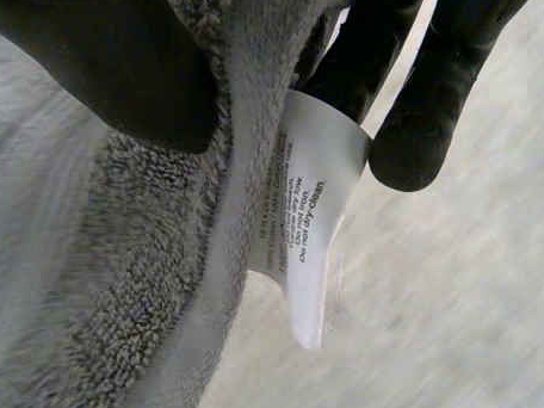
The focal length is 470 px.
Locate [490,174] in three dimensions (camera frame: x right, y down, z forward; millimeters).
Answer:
(248, -33, 539)

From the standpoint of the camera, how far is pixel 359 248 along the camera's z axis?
518mm

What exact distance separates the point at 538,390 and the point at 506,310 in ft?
0.272

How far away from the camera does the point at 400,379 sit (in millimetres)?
491

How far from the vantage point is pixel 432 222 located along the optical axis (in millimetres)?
526

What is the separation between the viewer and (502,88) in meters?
0.561

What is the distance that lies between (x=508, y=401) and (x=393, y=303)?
0.149m

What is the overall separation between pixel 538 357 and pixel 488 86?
0.306m

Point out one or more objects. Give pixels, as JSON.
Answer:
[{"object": "white care label", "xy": [308, 220]}]

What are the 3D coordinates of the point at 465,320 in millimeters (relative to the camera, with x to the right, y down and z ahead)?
(205, 123, 505)

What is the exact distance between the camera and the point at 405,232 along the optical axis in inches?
20.58

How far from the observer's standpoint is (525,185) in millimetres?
538

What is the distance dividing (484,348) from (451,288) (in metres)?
0.069

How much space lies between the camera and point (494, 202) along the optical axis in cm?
53.3

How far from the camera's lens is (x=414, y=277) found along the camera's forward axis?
51.3cm
